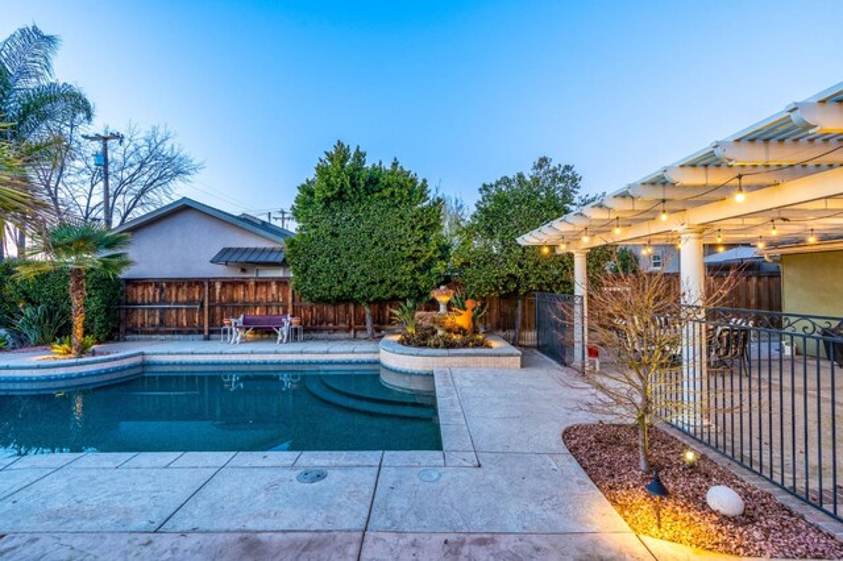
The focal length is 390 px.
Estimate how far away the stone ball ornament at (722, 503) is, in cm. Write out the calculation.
Edge pixels: (705, 500), (743, 500)
Real span ≈ 28.0 cm
Span in pixels = 743 - 705 = 38 px
Distance = focal length · real span / span in pixels = 390 · 28.0 / 38 = 287.4 cm
